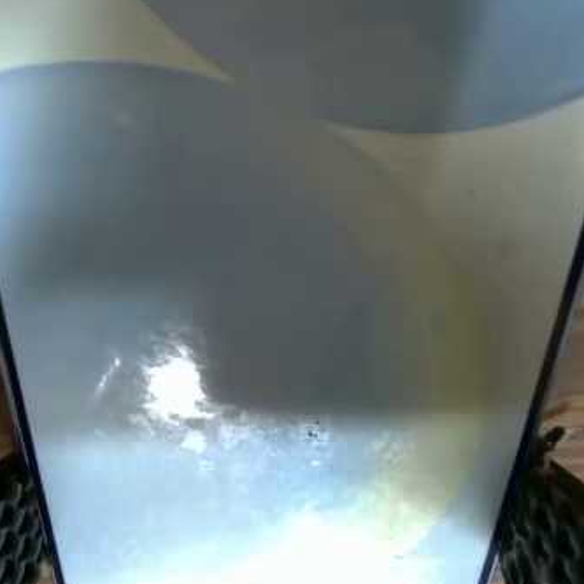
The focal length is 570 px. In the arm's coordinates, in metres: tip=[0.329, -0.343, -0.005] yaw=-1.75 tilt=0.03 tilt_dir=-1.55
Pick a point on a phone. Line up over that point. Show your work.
Phone: at (286, 151)
Where the gripper would land: (244, 483)
Error right in the image ≈ 0.005 m
Error up in the image ≈ 0.058 m
Image right, in the arm's axes = (cos(yaw), sin(yaw)) = (cos(-1.75), sin(-1.75)) = (-0.178, -0.984)
Image up, in the arm's axes = (-sin(yaw), cos(yaw)) = (0.984, -0.178)
Move = error right × image right + error up × image up = 0.005 × (-0.178, -0.984) + 0.058 × (0.984, -0.178) = (0.056, -0.015) m
Goal = tip + move = (0.329, -0.343) + (0.056, -0.015) = (0.385, -0.358) m
Distance to move = √(0.056² + (-0.015)²) = 0.058 m
Lined up already (within 0.02 m)? 0.058 ≥ 0.02, so no
